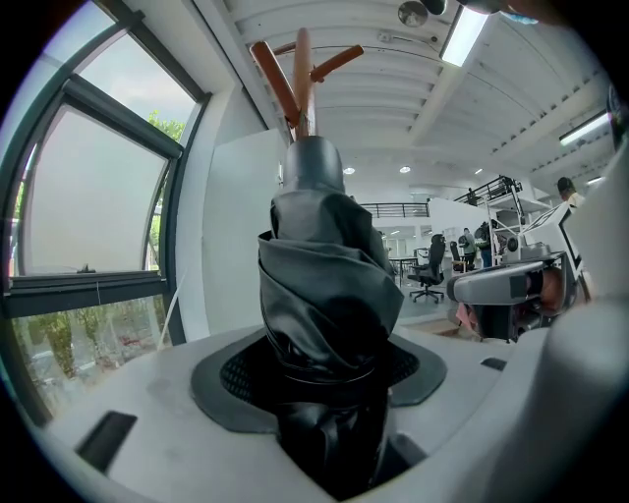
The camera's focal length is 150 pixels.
### depth check: point (388, 154) vs point (267, 126), which is farther
Reply in plain English.
Point (388, 154) is the more distant one.

### depth check: point (244, 180) vs point (407, 154), which is farther
Reply in plain English.
Point (407, 154) is the more distant one.

### depth check: point (259, 150) vs point (408, 141), which is farther
Reply in plain English.
Point (408, 141) is the more distant one.

### What's the z-distance of point (438, 267) from the camera? Reply in plain English.
Somewhere near 2.08m.

